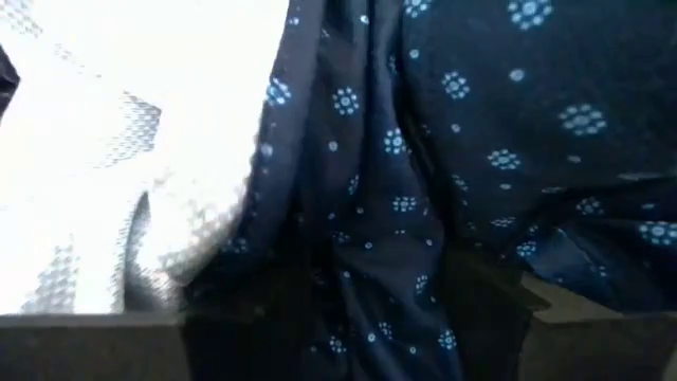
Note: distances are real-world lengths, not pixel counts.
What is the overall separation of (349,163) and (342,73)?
20 millimetres

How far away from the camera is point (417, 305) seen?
87mm

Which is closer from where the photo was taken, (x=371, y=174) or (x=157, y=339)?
(x=157, y=339)

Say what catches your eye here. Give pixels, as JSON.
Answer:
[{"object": "navy dotted garment", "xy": [444, 159]}]

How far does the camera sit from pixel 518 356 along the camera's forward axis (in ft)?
0.207

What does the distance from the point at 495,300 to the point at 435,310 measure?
0.021 m

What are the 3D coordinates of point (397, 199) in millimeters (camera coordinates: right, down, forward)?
(15, 2, 87)

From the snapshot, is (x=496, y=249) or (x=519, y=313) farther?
(x=496, y=249)

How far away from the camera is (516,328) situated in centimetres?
6.4

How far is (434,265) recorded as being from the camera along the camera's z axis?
3.55 inches

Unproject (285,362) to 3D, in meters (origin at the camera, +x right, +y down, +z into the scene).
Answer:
(-0.012, 0.039, 0.077)

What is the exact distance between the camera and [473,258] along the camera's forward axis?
8.2cm

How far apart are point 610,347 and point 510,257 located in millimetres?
49

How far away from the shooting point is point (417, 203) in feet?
0.284

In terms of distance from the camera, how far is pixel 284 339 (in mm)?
76

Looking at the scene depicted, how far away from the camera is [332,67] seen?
7.5 centimetres

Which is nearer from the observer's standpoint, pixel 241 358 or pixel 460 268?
pixel 241 358

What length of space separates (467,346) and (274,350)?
46 mm
